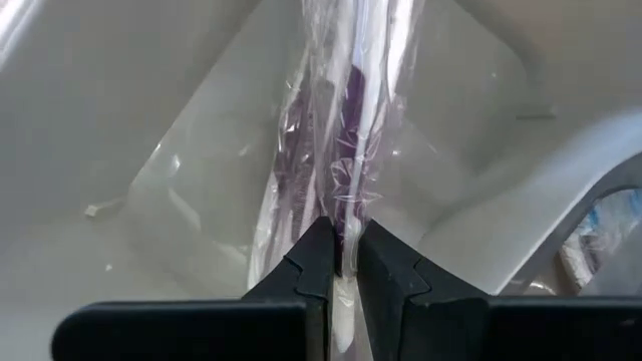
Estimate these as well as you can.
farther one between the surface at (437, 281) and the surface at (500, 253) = the surface at (500, 253)
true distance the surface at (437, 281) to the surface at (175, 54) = 13 cm
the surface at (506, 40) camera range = 14 cm
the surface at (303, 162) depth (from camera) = 12 cm
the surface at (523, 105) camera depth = 14 cm
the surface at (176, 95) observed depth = 14 cm
